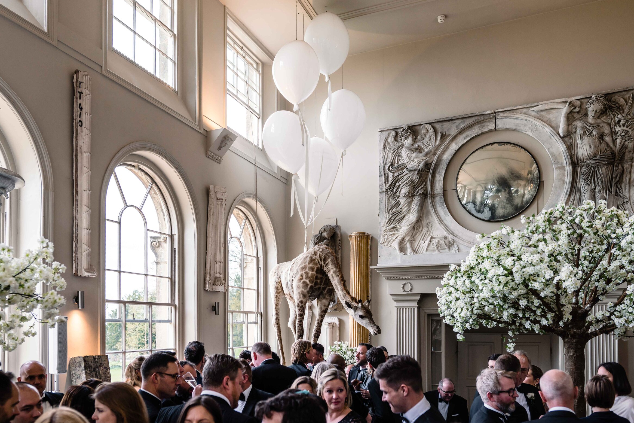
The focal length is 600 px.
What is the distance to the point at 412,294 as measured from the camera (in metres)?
10.8

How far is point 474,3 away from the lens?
1052 centimetres

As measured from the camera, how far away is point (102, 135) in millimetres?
7147

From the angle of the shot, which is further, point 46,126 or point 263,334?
point 263,334

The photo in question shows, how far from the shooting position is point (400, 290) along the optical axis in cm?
1096

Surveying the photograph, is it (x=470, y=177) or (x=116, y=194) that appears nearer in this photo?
(x=116, y=194)

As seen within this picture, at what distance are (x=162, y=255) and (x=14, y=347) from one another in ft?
19.6

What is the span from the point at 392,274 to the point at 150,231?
15.0ft

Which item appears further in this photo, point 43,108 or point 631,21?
point 631,21

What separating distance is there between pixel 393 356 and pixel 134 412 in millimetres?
1424

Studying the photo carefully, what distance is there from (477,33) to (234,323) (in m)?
7.03

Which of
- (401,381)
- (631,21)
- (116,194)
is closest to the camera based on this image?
(401,381)

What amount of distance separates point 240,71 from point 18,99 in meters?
5.98

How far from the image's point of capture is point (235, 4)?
1051 cm

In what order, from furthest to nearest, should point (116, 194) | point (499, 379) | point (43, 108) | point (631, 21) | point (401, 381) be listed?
1. point (631, 21)
2. point (116, 194)
3. point (43, 108)
4. point (499, 379)
5. point (401, 381)

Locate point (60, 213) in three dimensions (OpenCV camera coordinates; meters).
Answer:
(-2.75, 0.03, 6.37)

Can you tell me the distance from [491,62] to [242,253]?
5.82 meters

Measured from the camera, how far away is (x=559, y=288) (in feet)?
16.0

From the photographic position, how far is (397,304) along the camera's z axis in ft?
36.1

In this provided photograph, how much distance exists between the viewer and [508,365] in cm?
442

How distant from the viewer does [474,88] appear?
11.1m

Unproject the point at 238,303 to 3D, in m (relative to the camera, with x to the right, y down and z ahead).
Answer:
(-1.44, 1.67, 10.91)

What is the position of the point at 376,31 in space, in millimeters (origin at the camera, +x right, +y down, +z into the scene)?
(1138, -3459, 11459)
